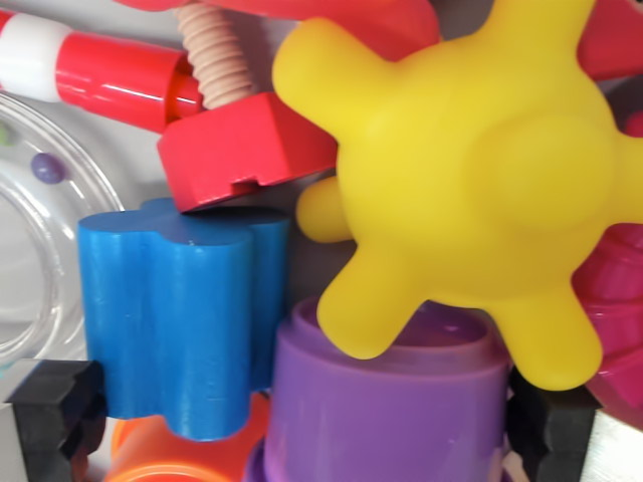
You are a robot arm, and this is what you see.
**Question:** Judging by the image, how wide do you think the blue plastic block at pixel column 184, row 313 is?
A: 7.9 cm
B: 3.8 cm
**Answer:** B

